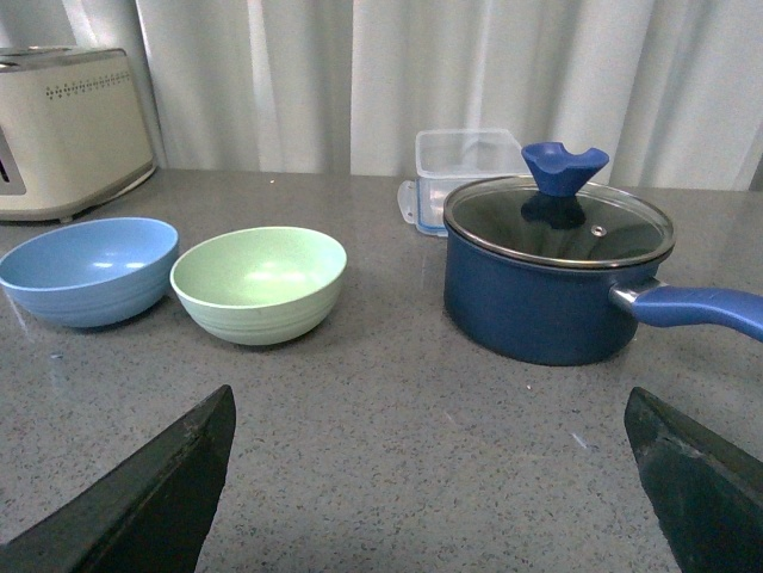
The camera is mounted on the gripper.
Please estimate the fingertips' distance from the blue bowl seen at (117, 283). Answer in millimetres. Estimated at 316 millimetres.
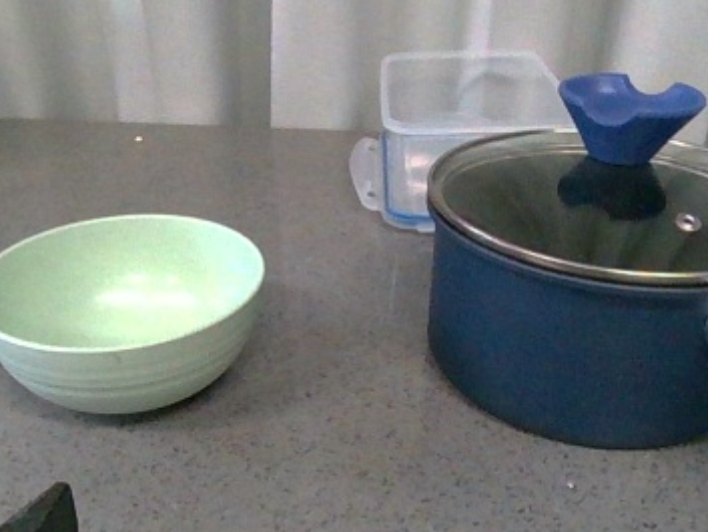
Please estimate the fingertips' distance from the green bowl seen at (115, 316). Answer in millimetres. Estimated at 338 millimetres.
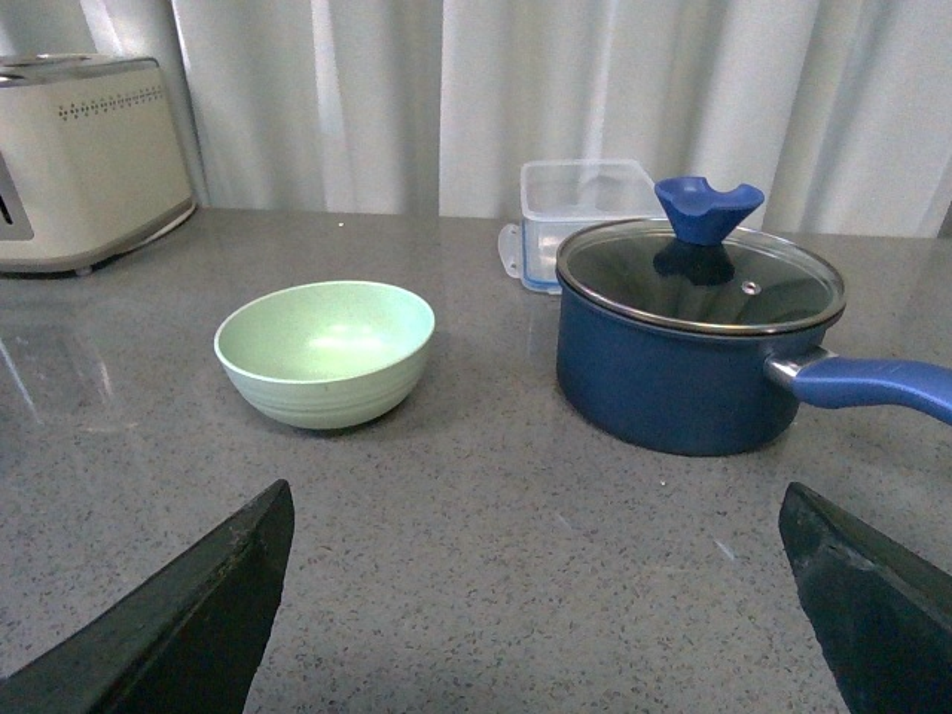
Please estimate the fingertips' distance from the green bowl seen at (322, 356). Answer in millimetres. Estimated at 337 millimetres.
